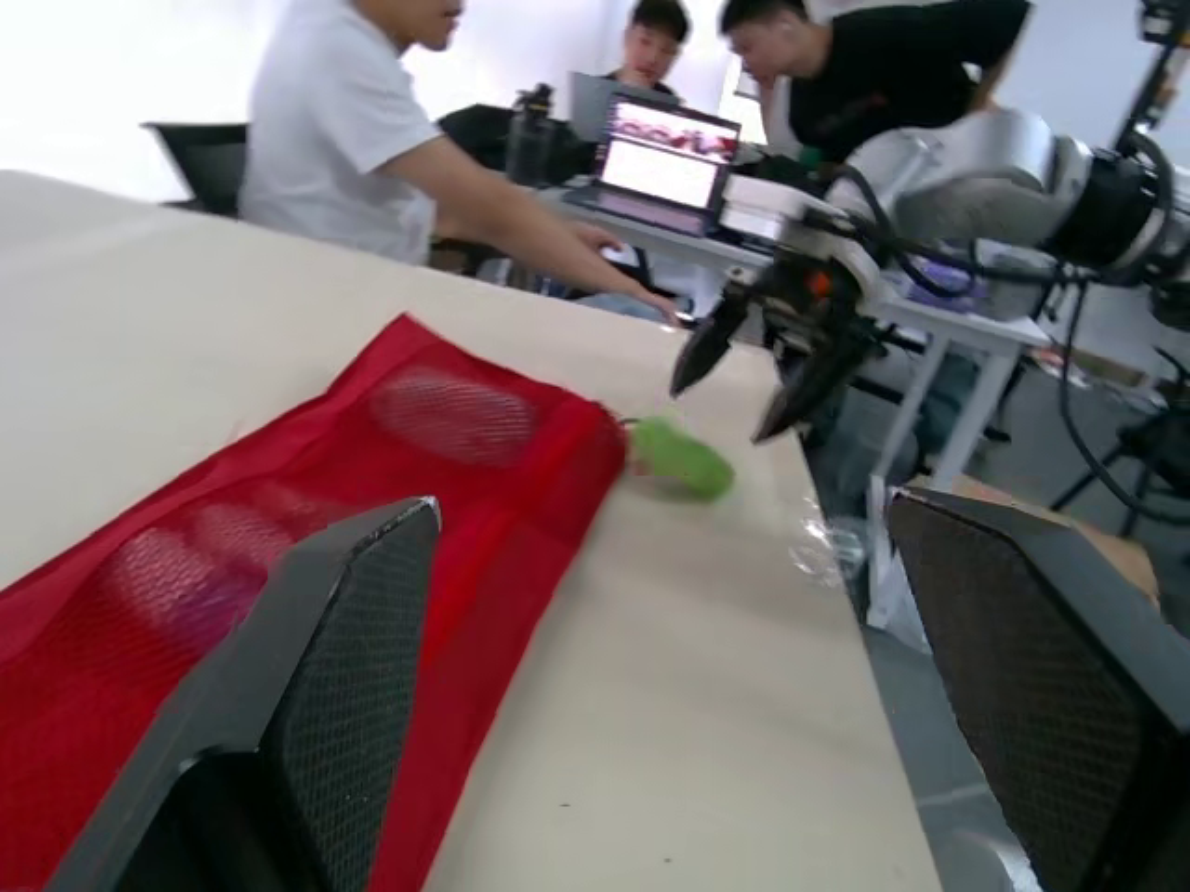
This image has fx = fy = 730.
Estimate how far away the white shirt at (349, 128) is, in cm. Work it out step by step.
Real size ≈ 24.4 cm
Edge pixels: (251, 117), (434, 138)
Apparent size = √((434 − 251)² + (138 − 117)²) = 184 px
Depth = focal length × real size ÷ apparent size = 730 × 24.4 ÷ 184 = 96.8 cm
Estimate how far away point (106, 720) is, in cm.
21.2
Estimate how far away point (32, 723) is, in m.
0.206
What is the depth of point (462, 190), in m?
0.939
